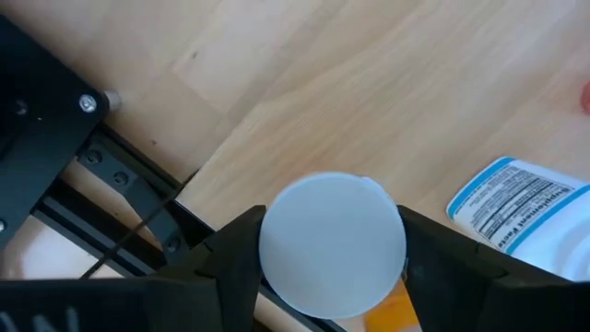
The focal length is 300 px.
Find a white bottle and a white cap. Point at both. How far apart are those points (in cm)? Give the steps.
White bottle: at (521, 207), depth ≈ 13.4 cm
White cap: at (333, 234), depth ≈ 8.9 cm
Gap in the image plane ≈ 9.1 cm
Depth gap = 13.4 - 8.9 = 4.5 cm
Distance = sqrt(gap in the image plane^2 + depth gap^2) = sqrt(9.1^2 + 4.5^2) = 10.2 cm
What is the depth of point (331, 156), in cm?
17.0
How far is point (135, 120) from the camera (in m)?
0.203
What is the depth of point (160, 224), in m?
0.180
